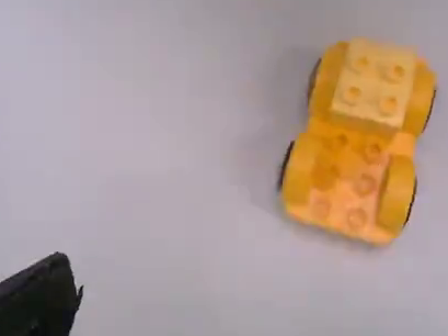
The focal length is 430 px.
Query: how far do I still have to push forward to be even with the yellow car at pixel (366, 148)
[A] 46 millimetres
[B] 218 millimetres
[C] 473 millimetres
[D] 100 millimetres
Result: D
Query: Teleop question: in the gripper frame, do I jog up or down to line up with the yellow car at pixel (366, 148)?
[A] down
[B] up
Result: A
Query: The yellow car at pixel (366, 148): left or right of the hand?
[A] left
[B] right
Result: B
